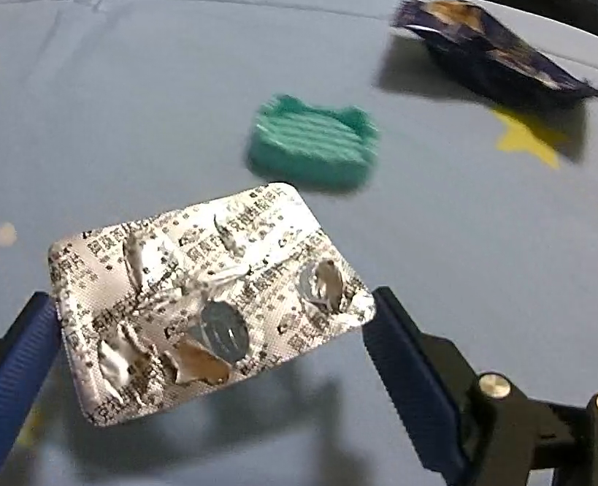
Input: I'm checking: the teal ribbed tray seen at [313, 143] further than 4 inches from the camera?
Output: Yes
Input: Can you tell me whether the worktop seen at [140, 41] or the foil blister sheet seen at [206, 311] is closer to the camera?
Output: The foil blister sheet
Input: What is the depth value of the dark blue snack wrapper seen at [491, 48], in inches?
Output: 8.3 inches
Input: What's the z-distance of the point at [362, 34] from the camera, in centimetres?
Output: 24.7 centimetres
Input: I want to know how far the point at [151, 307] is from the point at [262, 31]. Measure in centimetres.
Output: 19.1 centimetres
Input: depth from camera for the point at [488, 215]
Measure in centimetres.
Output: 18.2 centimetres
